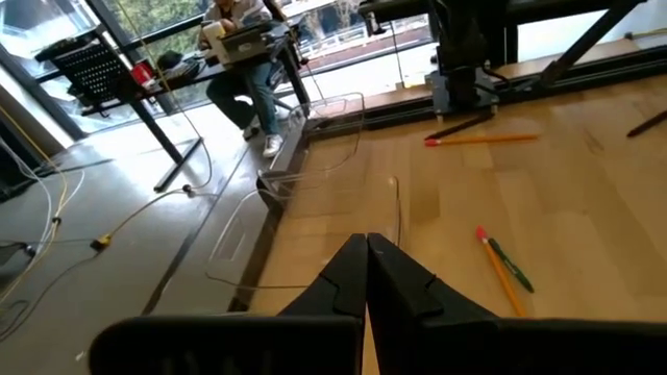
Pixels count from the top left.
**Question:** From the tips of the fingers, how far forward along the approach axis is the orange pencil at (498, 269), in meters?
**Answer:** approx. 0.268 m

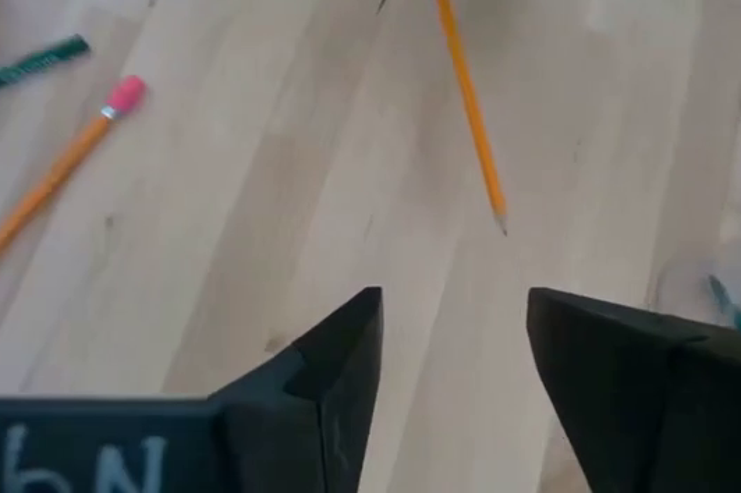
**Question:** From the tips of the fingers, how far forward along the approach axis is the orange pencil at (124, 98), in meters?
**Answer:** approx. 0.192 m

